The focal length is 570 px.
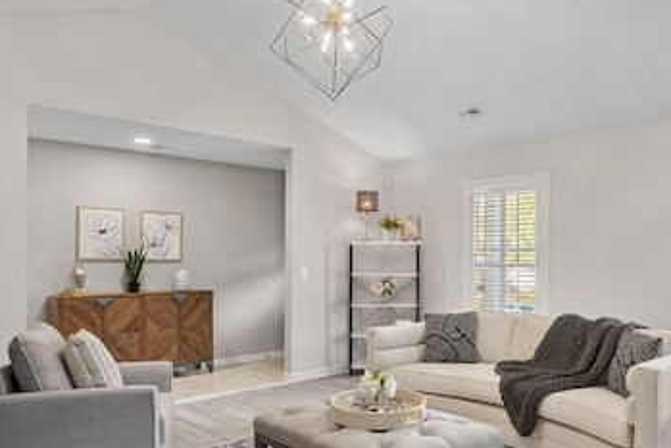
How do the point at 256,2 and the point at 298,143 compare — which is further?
the point at 298,143

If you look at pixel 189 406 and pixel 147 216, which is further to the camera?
pixel 147 216

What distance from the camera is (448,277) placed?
19.7 ft

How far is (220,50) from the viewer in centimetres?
537

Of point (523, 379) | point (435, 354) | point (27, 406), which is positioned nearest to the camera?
point (27, 406)

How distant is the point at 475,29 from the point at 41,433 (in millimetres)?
3545

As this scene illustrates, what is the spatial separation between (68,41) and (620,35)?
397 cm

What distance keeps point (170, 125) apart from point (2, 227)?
1502mm

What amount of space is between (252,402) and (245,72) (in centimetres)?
303

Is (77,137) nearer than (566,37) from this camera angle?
No

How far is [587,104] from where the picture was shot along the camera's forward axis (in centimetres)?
442

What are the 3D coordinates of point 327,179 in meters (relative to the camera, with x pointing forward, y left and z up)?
(6.26, 0.05, 0.46)

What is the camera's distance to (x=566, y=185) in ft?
16.3

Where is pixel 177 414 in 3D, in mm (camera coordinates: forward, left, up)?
(4664, 1228, -1527)

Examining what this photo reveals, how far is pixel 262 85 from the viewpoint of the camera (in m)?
5.74

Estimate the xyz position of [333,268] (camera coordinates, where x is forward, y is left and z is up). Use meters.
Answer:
(6.28, -0.01, -0.50)

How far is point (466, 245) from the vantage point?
5852 millimetres

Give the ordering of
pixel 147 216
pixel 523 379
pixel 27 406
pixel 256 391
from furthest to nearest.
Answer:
1. pixel 147 216
2. pixel 256 391
3. pixel 523 379
4. pixel 27 406

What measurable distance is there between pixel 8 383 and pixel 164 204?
12.4ft

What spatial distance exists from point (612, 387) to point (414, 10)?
2.84 metres

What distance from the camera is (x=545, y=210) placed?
5.13 m

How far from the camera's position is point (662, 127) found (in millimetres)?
4317

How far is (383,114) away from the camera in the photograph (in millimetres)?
5629
